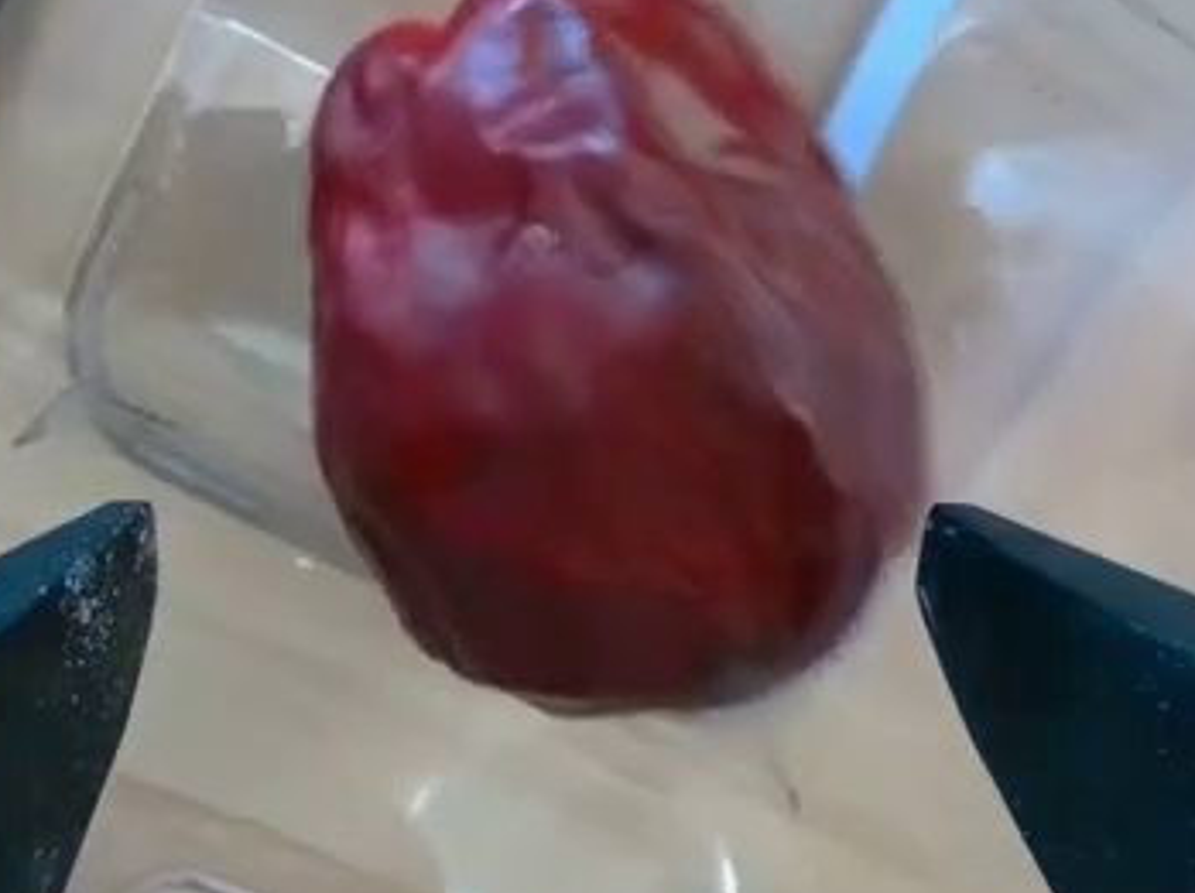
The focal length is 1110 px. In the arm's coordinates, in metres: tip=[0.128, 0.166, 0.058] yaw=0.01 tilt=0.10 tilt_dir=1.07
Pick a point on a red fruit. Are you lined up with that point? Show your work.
Red fruit: pixel (624, 408)
Where the gripper would land: (546, 528)
Gap right in the image ≈ 0.007 m
Gap up in the image ≈ 0.013 m
Image right, in the arm's axes = (cos(yaw), sin(yaw)) = (cos(0.01), sin(0.01)) = (1.000, 0.010)
Image up, in the arm's axes = (-sin(yaw), cos(yaw)) = (-0.010, 1.000)
Move = gap right × image right + gap up × image up = 0.007 × (1.000, 0.010) + 0.013 × (-0.010, 1.000) = (0.007, 0.013) m
Goal = tip + move = (0.128, 0.166) + (0.007, 0.013) = (0.135, 0.179) m
Distance to move = √(0.007² + 0.013²) = 0.015 m
Lined up (within 0.02 m)? 0.015 < 0.02, so yes
